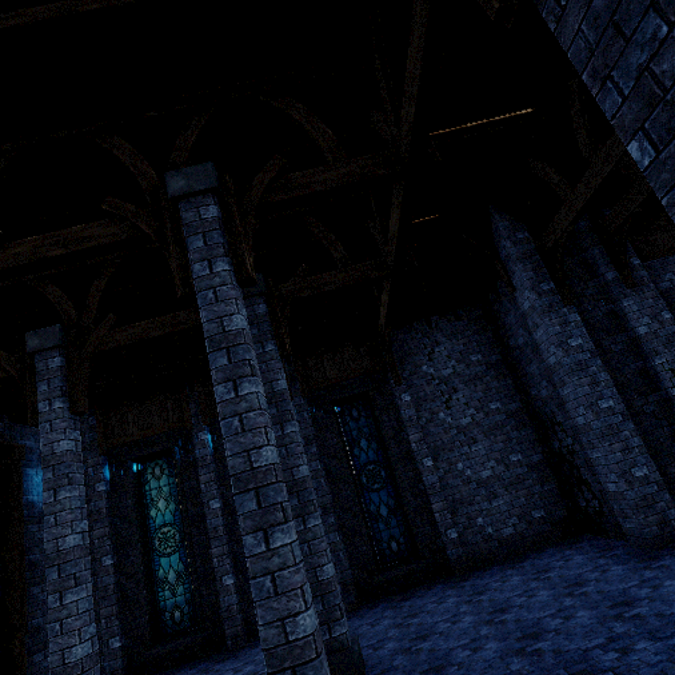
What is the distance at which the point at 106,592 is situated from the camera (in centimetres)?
1115

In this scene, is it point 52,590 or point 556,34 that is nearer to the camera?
point 556,34

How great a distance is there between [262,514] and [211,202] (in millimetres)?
3973

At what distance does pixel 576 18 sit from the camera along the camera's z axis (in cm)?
255

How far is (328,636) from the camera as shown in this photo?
6502 mm

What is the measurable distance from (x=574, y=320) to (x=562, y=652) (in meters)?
6.80

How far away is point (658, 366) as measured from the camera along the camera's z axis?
923cm

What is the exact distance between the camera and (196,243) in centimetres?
556

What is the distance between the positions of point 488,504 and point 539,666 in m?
6.46

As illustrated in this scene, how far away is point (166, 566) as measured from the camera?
38.6 feet

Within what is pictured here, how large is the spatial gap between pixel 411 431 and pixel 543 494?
397 cm

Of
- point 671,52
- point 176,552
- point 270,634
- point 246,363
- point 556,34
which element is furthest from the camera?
point 176,552

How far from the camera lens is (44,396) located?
8.11 metres

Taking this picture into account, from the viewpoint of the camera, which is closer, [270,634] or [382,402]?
[270,634]

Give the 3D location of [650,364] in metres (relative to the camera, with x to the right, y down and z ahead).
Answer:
(7.12, 0.64, 9.39)

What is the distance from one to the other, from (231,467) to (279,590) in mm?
1289

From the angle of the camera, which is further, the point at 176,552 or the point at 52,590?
the point at 176,552

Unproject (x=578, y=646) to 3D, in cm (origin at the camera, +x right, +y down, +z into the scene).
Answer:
(317, 407, 536)

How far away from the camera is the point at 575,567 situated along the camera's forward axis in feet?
27.9

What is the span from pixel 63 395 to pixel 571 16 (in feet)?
29.8

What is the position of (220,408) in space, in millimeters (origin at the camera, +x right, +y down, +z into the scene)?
(-1289, 806, 4791)

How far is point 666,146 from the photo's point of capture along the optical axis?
217 centimetres

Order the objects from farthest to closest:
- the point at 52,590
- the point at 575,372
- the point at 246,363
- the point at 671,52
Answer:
the point at 575,372 > the point at 52,590 > the point at 246,363 > the point at 671,52
